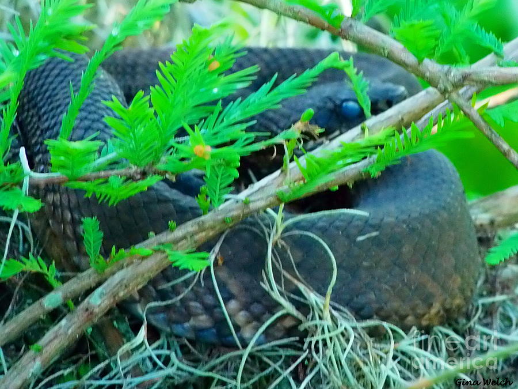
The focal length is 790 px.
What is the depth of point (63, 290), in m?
0.392
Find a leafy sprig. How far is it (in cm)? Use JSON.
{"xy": [419, 139], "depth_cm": 35.5}
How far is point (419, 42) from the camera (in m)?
0.363
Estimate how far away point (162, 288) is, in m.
0.471
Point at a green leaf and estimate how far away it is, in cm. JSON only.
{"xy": [196, 79], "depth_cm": 32.7}
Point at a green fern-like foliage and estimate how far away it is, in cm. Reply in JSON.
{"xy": [331, 163], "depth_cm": 35.7}
